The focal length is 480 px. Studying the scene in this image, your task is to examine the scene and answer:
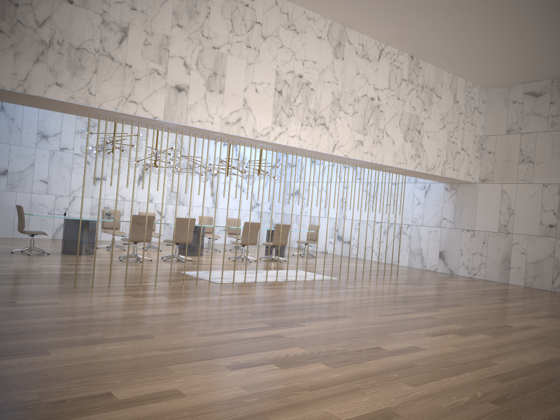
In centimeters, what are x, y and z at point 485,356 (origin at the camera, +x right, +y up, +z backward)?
(212, -150, -499)

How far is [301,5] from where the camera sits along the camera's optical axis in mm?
8630

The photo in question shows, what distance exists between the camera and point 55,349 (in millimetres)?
4055

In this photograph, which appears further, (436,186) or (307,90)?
(436,186)

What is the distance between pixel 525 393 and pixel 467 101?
9736 mm

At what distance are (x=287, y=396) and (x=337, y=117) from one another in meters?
6.80

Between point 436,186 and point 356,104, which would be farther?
point 436,186

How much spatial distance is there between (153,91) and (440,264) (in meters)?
9.62

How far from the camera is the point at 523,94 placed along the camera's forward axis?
12053 millimetres

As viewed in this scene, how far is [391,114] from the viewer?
10427 millimetres

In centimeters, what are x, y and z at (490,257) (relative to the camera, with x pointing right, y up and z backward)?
(540, -123, -1242)

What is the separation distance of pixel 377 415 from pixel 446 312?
4.50 meters

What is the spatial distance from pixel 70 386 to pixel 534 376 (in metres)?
3.92

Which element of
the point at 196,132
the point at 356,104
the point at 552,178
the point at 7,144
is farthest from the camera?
the point at 7,144

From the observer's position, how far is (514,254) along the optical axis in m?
11.9

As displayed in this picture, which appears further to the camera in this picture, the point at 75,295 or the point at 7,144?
the point at 7,144

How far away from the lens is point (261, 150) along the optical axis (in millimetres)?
13838

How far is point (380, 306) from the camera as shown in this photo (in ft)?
24.1

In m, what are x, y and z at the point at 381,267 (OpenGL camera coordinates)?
(2.85, -1.61, -13.62)

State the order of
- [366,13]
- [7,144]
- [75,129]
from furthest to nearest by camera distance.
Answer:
[75,129] → [7,144] → [366,13]

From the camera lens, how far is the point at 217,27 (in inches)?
301

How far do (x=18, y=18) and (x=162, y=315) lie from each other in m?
4.00

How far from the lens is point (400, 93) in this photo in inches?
417
